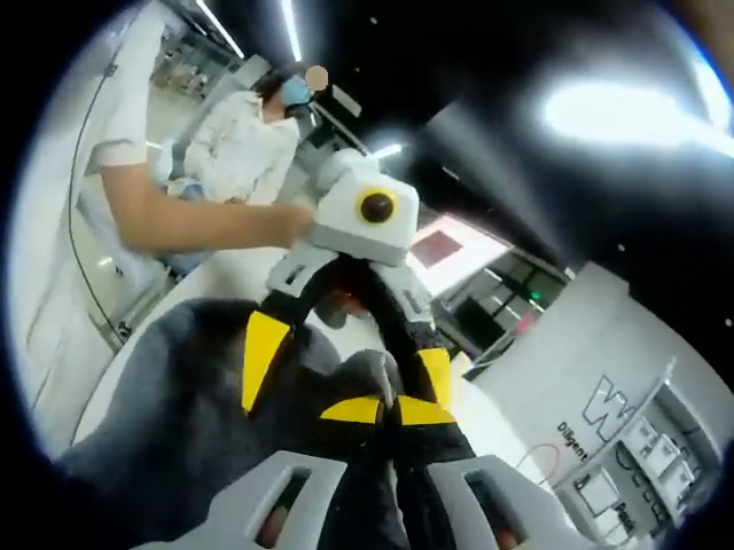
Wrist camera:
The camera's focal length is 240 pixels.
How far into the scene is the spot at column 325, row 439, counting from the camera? 0.07m
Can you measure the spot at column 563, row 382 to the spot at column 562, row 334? 0.52m
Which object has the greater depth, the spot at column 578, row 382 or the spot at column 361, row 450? the spot at column 578, row 382
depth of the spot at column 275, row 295 0.14m
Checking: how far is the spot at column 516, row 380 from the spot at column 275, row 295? 2.72m
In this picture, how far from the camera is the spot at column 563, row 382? 1.81m
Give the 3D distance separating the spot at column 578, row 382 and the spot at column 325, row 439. 2.74m
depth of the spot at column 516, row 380 2.15m
